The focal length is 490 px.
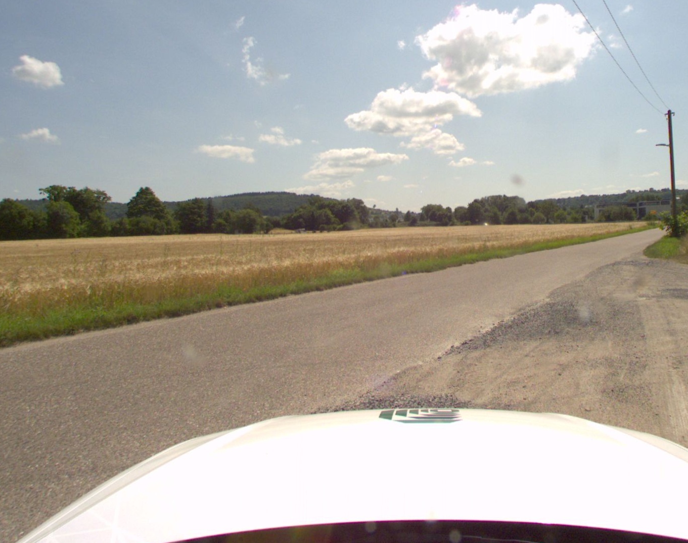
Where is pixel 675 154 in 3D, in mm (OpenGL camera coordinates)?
(21229, 7310, -28181)

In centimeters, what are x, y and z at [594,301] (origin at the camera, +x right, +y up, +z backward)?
(442, -54, -814)

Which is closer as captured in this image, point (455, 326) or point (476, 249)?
point (455, 326)

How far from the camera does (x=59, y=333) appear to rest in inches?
287

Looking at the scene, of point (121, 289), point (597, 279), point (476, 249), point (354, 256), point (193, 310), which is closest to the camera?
point (193, 310)

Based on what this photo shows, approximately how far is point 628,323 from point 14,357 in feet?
25.1

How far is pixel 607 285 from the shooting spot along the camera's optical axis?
33.3 ft

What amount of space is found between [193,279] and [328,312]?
3.75 meters

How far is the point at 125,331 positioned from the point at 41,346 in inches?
37.8

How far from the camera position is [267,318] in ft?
26.4

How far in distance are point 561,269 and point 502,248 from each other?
9.89 meters

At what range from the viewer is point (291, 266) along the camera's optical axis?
1261 centimetres

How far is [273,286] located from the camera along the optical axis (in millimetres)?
10653

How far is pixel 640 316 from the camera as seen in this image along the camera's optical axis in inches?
267

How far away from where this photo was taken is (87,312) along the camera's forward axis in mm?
7804

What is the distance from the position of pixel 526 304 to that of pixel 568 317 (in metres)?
1.64

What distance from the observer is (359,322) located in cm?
742

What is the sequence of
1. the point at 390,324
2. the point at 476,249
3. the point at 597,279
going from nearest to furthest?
1. the point at 390,324
2. the point at 597,279
3. the point at 476,249

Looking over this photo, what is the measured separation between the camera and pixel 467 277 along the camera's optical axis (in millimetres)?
12509

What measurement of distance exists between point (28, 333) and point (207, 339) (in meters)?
2.32

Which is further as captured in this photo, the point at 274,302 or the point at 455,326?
the point at 274,302

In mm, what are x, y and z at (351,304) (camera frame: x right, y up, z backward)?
(205, -571, -9028)

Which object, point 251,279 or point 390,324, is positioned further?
point 251,279
